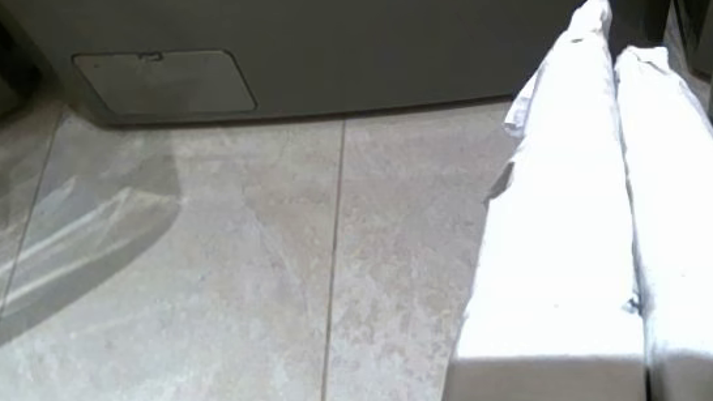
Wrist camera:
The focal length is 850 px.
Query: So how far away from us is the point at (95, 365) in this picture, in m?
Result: 0.902
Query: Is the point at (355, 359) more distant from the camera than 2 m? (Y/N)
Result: N
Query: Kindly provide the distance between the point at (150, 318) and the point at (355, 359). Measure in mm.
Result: 211
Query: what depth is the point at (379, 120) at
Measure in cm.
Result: 98.0
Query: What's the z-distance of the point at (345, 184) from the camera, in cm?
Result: 95.0
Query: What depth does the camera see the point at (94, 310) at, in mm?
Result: 930
